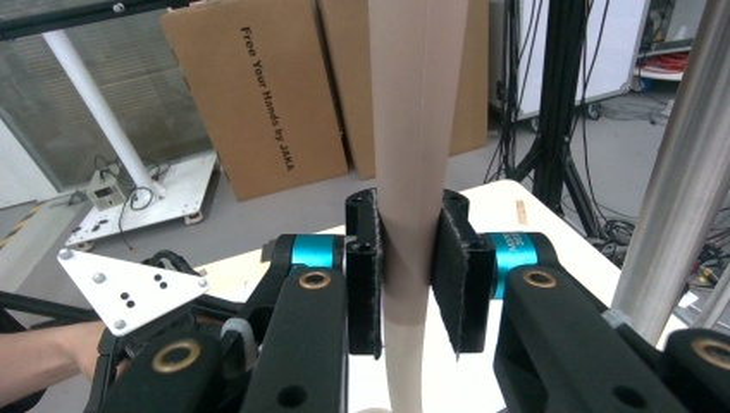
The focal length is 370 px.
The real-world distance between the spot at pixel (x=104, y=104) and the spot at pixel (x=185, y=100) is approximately 0.70m.
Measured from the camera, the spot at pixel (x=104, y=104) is 1.78m away.
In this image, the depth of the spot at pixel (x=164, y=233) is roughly 1.87m.
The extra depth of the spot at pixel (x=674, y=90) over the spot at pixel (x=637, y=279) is 2.05m.
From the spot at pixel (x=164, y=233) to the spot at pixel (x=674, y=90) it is 2.96m.
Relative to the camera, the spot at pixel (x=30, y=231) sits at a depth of 2.13m.
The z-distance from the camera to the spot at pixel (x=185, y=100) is 2.44m.
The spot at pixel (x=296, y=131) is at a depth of 1.86m.
